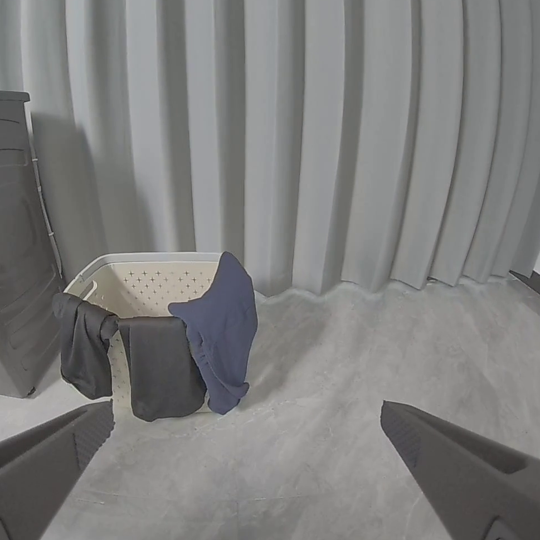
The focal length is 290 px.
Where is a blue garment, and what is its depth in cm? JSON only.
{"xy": [222, 320], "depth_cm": 53.5}
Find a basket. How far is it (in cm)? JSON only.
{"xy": [129, 285], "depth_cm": 80.8}
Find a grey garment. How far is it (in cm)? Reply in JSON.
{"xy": [166, 380], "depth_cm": 56.6}
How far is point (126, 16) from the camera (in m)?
0.766
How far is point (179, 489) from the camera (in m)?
0.518
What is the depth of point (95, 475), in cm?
52.8
